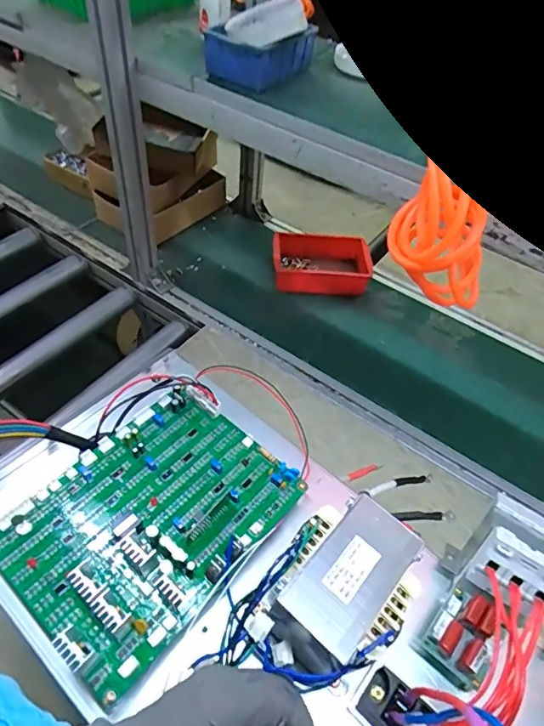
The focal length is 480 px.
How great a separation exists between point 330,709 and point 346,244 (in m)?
0.856

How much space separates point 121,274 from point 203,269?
166 millimetres

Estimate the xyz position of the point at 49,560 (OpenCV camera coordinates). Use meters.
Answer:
(-0.166, 0.148, 0.359)

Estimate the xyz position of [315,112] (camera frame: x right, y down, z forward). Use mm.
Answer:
(56, -323, 619)

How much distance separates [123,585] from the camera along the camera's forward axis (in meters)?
0.354

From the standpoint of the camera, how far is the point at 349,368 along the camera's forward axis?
870 mm

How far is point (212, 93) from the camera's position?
0.658 metres

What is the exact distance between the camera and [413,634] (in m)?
0.378

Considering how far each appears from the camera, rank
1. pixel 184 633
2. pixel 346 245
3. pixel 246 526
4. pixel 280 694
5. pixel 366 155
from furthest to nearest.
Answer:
1. pixel 346 245
2. pixel 366 155
3. pixel 246 526
4. pixel 184 633
5. pixel 280 694

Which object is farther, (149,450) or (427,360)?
(427,360)

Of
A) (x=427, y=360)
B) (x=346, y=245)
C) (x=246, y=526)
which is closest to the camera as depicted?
(x=246, y=526)

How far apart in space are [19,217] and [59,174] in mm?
129

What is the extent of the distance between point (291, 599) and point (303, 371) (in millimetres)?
567

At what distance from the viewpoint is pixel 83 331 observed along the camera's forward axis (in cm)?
88.5

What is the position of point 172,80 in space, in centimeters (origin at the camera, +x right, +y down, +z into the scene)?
(-14.0, -39.5, 67.1)

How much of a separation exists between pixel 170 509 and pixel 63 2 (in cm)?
86.6

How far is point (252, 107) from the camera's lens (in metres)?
0.635

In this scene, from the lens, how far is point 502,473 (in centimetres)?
85.1

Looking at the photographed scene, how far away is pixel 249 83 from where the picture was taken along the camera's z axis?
0.614 meters

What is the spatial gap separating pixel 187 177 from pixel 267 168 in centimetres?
19.9

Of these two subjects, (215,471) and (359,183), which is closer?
(215,471)

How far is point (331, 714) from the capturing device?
1.102ft

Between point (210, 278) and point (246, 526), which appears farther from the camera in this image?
point (210, 278)
